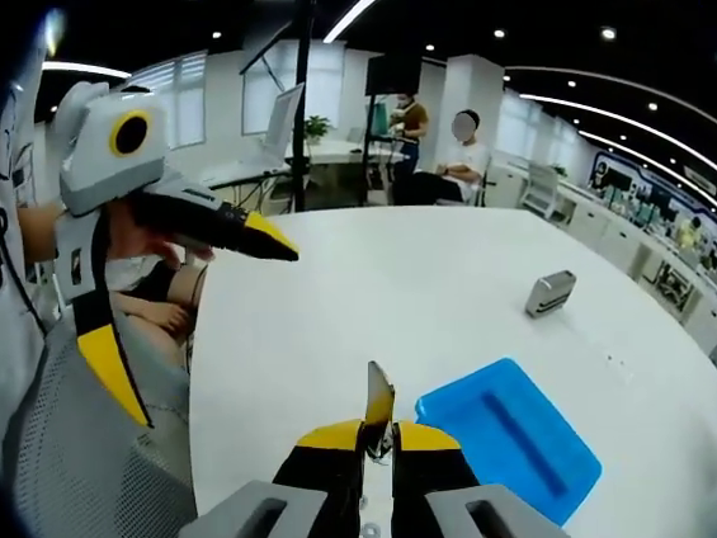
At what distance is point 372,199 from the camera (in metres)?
2.286

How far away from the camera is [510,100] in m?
3.539

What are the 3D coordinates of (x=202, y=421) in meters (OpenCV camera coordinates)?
(-0.164, 0.151, 0.208)

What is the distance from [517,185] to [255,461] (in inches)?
123.48

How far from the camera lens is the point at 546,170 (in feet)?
6.723

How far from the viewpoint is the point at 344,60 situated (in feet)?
10.839

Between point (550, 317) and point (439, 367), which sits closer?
point (439, 367)

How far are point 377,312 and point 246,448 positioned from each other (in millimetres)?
248

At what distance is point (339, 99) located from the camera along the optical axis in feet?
11.977

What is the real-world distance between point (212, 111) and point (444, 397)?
4676 millimetres

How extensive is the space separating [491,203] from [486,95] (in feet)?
5.295

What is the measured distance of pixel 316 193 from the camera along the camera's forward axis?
261.1 centimetres

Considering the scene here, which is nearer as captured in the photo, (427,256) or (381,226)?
(427,256)

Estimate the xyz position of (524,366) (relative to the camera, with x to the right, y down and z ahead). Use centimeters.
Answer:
(22.1, 12.7, 29.1)

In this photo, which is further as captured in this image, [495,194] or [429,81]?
[429,81]

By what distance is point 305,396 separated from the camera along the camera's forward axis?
253mm

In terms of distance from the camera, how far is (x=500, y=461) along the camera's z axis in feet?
0.599
